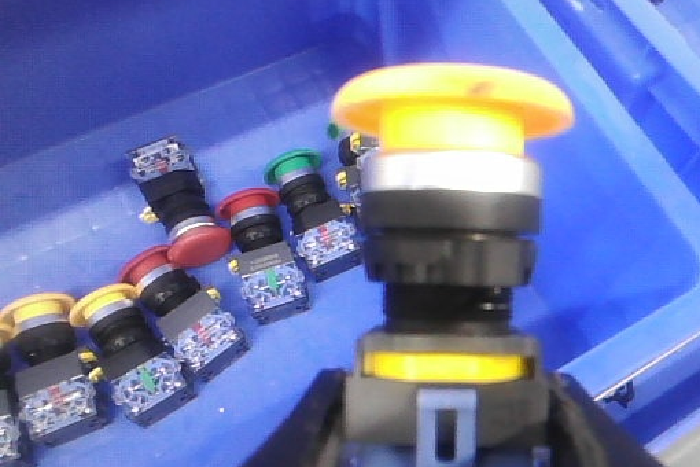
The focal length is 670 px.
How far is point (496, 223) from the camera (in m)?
0.097
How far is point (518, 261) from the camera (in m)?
0.101
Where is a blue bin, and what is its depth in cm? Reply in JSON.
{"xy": [229, 58], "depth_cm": 45.8}
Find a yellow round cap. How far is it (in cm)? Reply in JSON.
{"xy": [428, 106], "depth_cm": 9.8}
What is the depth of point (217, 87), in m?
0.473
